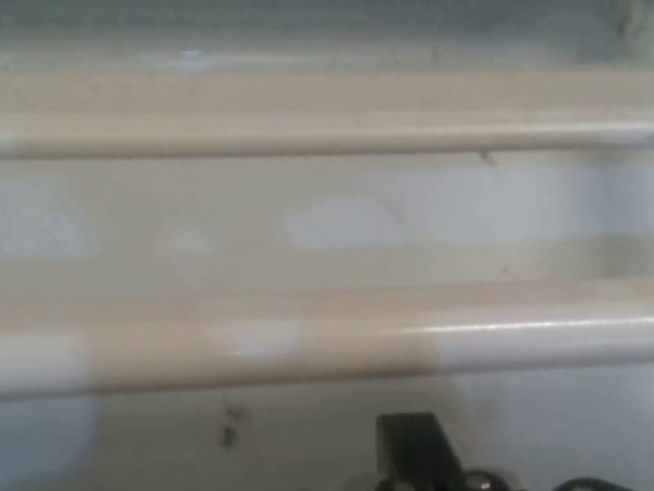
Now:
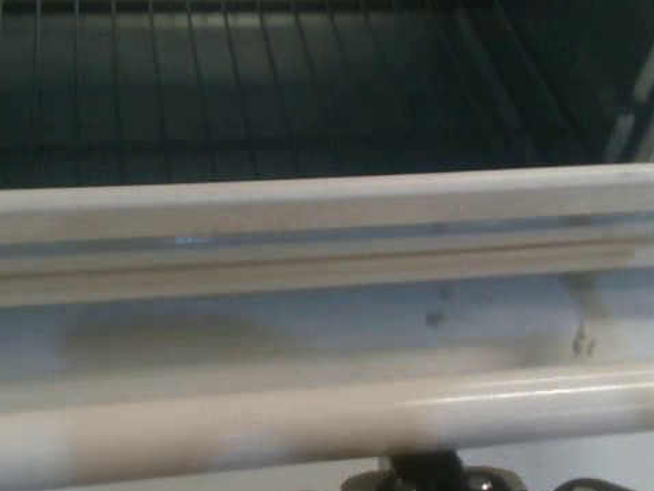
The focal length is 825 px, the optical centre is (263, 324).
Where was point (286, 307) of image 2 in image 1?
out of view
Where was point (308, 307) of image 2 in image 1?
out of view
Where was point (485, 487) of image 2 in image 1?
on the gripper
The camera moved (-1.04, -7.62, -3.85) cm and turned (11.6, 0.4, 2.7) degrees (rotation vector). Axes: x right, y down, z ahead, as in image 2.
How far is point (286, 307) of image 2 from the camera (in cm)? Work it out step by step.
In image 1: out of view, so can't triangulate
Depth ≈ 45.6 cm
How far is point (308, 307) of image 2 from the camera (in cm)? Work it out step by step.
In image 1: out of view, so can't triangulate
Depth ≈ 45.8 cm
